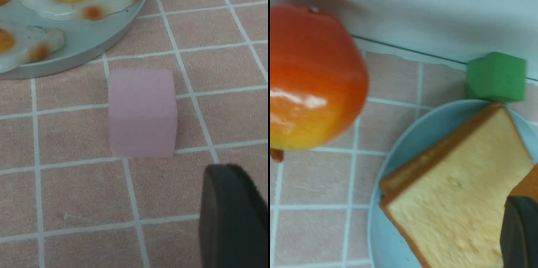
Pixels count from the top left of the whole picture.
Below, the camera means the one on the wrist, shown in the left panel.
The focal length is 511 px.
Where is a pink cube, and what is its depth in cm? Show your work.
Position in the image: (142, 112)
Edges: (142, 68), (143, 157)
Apparent size = √((143 − 142)² + (157 − 68)²) = 89 px
True size ≈ 4.7 cm
Distance = focal length × true size / apparent size = 511 × 4.7 / 89 = 27.0 cm
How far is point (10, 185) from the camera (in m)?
0.27
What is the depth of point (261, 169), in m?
0.26
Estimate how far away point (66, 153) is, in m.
0.28
